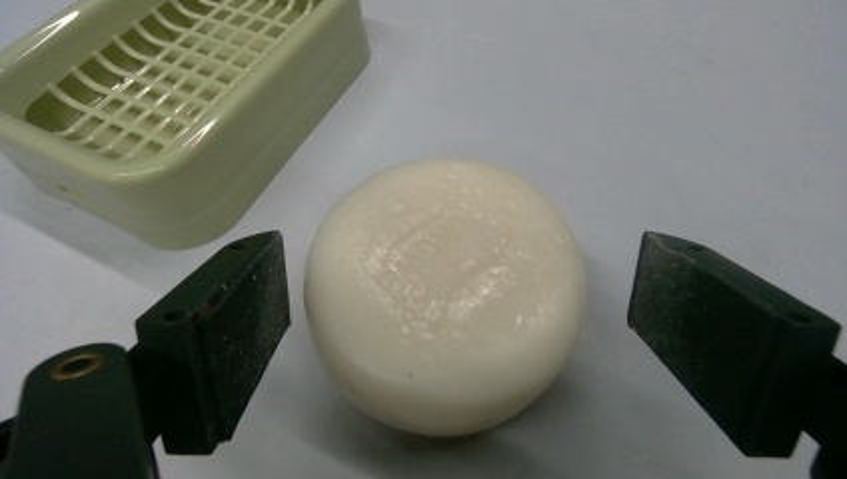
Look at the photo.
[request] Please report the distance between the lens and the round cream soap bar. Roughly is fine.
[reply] Maybe 4 inches.
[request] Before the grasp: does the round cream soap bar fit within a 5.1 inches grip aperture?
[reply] Yes.
